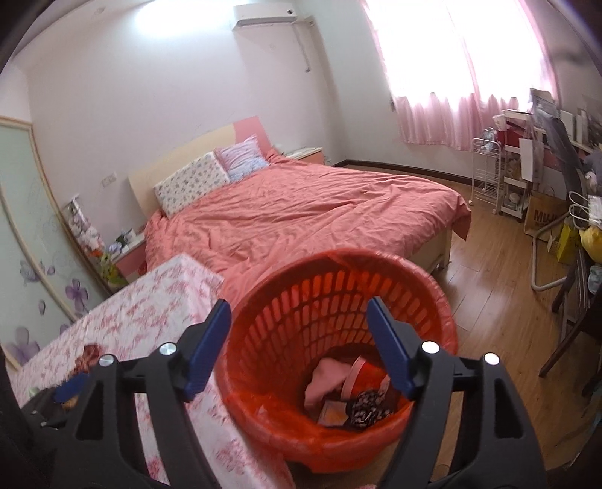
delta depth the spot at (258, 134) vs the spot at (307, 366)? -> 1.82 metres
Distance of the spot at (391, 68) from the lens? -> 1.70 metres
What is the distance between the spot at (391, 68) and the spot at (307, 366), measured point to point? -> 2.59 metres
